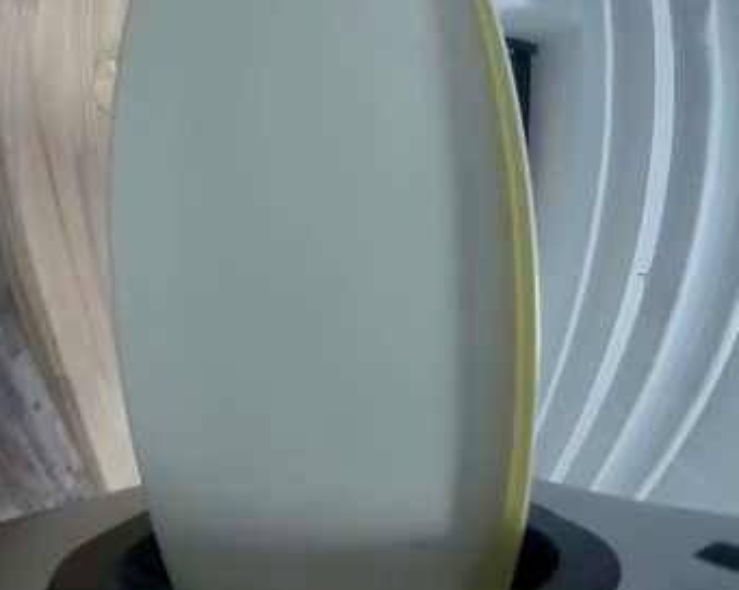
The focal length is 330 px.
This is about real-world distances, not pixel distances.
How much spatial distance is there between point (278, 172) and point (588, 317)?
1.464 meters

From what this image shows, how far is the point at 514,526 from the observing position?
58 mm

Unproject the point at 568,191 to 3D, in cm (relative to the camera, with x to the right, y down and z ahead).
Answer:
(70.1, -36.3, 104.6)

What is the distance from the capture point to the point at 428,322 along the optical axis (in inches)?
2.16

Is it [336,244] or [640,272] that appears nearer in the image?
[336,244]

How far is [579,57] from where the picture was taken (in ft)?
2.827

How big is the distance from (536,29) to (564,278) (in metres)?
0.877

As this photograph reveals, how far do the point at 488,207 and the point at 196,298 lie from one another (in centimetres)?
5.3

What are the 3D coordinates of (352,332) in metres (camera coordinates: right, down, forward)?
(-0.003, 0.006, 0.054)

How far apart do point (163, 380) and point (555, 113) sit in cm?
138.1

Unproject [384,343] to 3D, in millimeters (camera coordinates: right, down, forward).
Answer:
(3, 8, 54)

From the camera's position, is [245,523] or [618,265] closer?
[245,523]

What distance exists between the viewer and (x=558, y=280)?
116.1cm

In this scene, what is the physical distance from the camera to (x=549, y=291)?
1.194 meters

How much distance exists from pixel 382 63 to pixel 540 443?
1.790 m

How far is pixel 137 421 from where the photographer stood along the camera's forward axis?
5.0cm

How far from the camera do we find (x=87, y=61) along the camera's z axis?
0.177m

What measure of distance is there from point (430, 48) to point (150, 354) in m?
0.076

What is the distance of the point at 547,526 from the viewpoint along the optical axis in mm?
62

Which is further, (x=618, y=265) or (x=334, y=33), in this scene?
(x=618, y=265)

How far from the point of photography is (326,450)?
5.4 centimetres
